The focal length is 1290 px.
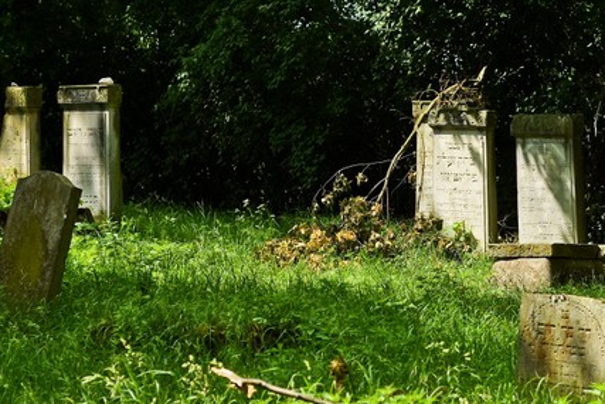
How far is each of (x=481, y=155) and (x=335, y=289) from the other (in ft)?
14.9

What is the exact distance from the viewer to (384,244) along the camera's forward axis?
13038 millimetres

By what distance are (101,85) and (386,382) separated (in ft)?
29.7

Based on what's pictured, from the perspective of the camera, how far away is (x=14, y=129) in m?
18.0

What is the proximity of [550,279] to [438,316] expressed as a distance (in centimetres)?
304

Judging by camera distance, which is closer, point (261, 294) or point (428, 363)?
point (428, 363)

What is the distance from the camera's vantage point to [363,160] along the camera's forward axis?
17.4 meters

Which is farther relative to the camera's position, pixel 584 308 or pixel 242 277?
pixel 242 277

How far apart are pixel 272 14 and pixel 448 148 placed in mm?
4072

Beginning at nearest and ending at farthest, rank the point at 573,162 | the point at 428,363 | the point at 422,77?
the point at 428,363, the point at 573,162, the point at 422,77

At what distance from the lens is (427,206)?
14680 mm

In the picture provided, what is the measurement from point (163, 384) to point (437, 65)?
10395mm

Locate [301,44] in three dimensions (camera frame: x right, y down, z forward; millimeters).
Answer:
(-15, -2082, 17131)

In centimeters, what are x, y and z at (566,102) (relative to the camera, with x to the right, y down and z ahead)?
(326, -123, 1578)

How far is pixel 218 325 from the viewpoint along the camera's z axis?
8.21 metres

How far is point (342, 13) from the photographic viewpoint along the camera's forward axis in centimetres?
1784

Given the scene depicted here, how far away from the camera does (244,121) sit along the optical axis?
17948 millimetres

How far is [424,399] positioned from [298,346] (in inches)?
87.3

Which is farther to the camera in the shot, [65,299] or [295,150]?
[295,150]

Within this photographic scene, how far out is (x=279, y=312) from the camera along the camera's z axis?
883 centimetres

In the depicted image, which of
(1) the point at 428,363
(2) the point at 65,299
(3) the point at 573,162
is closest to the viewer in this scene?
(1) the point at 428,363

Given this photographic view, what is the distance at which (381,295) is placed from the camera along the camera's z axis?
9.87m

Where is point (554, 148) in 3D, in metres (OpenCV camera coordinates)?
(2.70, -0.58, 13.66)
